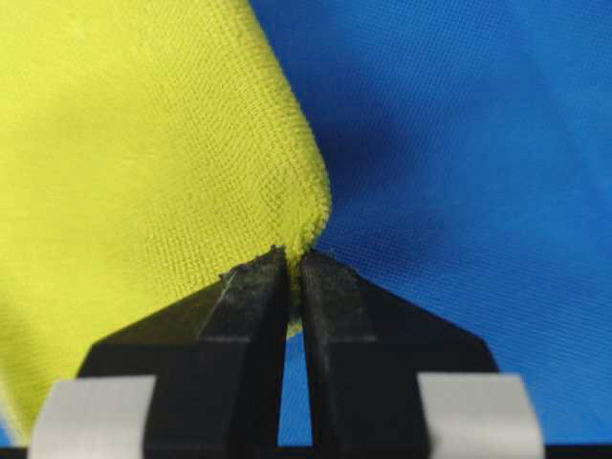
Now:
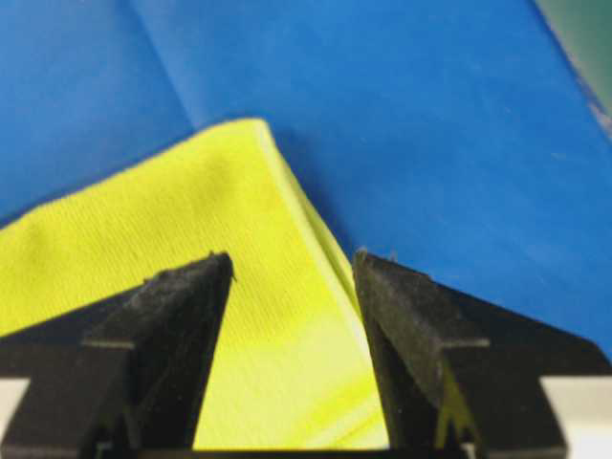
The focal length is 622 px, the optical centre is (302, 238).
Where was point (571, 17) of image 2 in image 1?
out of view
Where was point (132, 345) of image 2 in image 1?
on the gripper
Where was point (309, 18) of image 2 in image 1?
out of view
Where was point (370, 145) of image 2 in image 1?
out of view
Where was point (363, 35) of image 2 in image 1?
out of view
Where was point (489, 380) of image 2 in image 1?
on the gripper
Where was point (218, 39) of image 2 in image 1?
out of view
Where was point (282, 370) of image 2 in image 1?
out of view
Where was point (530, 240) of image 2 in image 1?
out of view
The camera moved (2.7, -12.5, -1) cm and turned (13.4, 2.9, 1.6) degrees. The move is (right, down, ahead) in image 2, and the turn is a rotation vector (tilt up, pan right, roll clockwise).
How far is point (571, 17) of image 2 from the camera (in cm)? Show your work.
Match in image 1: out of view, so can't triangulate
Depth: about 28.2 cm
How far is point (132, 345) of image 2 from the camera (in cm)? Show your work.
Match in image 1: it moves with the camera, so can't triangulate
Depth: about 8.5 cm
